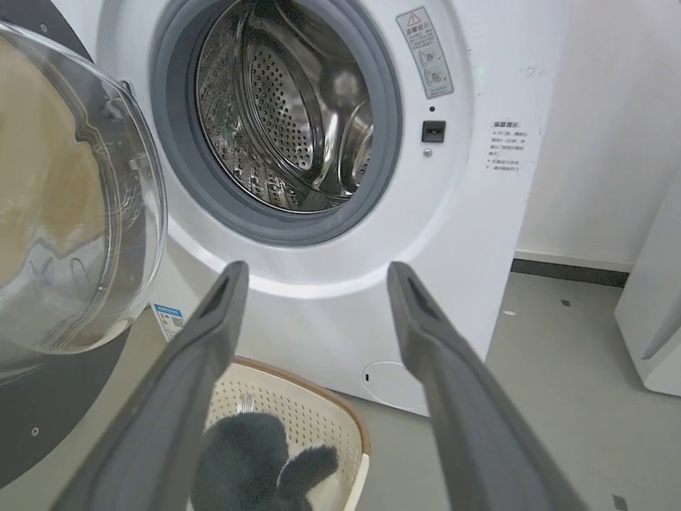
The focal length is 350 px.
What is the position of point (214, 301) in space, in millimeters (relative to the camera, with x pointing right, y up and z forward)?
(-34, -12, 91)

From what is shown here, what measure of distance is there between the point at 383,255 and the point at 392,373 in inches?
8.14

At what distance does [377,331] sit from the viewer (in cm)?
51.7

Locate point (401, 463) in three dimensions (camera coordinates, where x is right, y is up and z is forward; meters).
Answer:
(0.096, -0.326, 0.553)

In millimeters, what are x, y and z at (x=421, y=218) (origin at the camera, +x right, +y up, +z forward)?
(95, 44, 419)

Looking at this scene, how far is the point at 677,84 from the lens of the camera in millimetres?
659

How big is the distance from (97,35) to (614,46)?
0.86m

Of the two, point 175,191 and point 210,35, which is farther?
point 175,191

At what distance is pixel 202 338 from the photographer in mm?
79

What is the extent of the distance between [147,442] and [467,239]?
15.17 inches

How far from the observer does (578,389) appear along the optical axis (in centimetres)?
65.8

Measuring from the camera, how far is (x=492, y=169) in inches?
13.80

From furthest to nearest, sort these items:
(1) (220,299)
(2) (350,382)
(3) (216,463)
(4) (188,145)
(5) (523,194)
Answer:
1. (2) (350,382)
2. (4) (188,145)
3. (3) (216,463)
4. (5) (523,194)
5. (1) (220,299)

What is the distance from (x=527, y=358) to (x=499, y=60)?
1.999 ft

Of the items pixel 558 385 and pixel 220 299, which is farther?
pixel 558 385

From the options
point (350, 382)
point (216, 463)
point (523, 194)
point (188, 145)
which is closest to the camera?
point (523, 194)

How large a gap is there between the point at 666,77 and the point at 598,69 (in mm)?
115

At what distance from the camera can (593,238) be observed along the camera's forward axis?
846mm

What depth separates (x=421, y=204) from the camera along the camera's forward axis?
41.1 cm

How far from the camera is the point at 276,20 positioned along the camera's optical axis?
2.264 feet

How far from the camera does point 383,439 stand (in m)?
0.59

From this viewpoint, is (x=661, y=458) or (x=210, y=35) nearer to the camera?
(x=210, y=35)

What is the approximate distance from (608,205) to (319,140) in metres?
0.65
